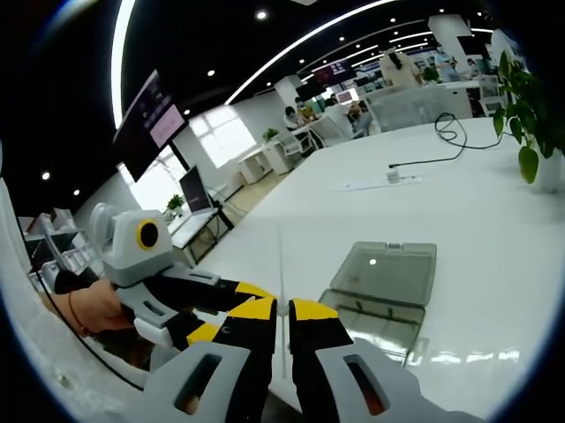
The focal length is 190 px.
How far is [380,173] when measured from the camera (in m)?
0.57

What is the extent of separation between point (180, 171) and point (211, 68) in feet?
8.93

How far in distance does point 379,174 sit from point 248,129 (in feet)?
18.71

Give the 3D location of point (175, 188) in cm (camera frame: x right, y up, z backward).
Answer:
(-278.0, 69.8, -419.8)

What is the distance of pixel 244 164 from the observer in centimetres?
480.2

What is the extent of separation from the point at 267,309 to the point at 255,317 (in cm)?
1.1

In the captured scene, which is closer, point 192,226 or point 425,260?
point 425,260

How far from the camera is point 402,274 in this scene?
24.0 centimetres

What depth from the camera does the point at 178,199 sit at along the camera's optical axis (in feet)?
9.78

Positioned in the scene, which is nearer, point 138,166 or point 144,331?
point 144,331

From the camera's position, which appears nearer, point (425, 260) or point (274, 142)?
point (425, 260)

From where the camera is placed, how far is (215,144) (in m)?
4.88

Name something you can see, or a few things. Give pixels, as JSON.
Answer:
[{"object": "long clear divider", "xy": [281, 256]}]

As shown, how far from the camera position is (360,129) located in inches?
72.94

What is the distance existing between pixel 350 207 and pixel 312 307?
462mm

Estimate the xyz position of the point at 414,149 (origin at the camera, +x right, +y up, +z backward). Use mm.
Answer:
(516, 260, -569)

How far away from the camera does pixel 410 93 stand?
2.348 ft

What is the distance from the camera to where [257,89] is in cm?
518.1
